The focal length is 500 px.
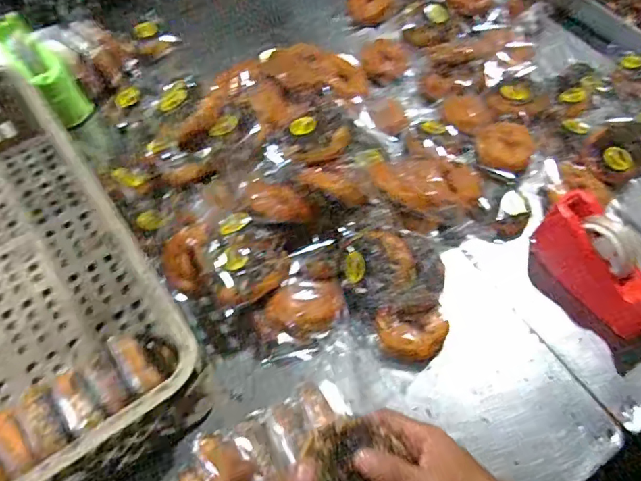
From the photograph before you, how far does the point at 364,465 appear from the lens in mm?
393

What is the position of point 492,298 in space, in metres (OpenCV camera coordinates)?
(0.257, 0.086, 0.725)

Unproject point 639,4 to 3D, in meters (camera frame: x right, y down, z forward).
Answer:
(0.688, -0.509, 1.016)

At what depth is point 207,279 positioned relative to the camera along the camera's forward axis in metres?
0.669

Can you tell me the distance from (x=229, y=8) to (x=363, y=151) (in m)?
0.691

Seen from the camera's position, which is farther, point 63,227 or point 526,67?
point 526,67

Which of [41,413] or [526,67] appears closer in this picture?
[41,413]

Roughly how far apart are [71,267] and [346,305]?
0.408 m

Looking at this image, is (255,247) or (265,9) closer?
(255,247)

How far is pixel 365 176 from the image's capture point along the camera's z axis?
2.174 feet

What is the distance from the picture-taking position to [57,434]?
0.551m

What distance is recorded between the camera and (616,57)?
36.66 inches

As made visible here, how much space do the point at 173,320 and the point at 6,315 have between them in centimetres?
32.4

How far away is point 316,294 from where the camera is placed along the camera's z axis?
26.18 inches

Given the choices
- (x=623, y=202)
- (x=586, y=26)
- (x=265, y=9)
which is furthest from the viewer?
(x=265, y=9)

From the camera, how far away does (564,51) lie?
0.935m

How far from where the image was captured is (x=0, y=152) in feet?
2.899

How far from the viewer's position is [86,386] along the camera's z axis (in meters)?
0.570

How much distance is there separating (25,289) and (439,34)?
867 mm

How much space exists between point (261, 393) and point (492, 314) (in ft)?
1.133

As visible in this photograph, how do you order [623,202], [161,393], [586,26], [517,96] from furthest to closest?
[586,26]
[517,96]
[623,202]
[161,393]

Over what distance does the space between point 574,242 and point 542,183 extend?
14.3 centimetres

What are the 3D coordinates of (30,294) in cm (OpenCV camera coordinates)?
(-40.9, 7.7, 74.2)
